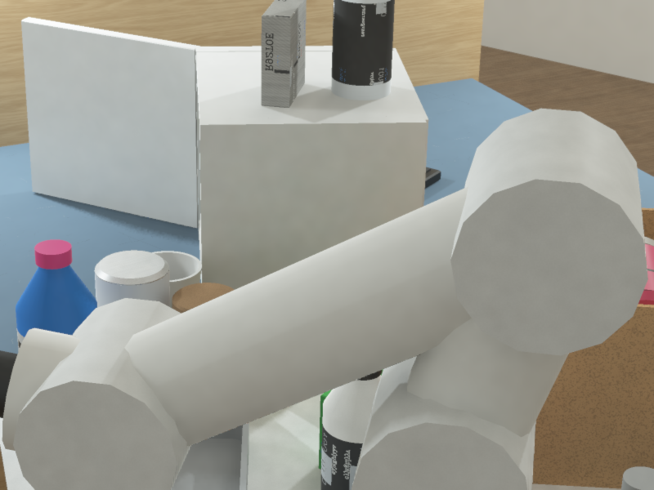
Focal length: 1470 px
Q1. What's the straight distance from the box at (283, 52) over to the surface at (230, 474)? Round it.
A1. 41 cm

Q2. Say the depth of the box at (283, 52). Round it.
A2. 140 cm

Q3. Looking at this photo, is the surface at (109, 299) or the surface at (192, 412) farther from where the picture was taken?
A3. the surface at (109, 299)

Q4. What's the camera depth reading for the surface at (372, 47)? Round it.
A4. 142 cm

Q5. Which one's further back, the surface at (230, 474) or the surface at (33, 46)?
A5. the surface at (33, 46)

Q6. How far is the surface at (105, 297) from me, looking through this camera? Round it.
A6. 129 cm

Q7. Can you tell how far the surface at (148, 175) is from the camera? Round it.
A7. 167 cm

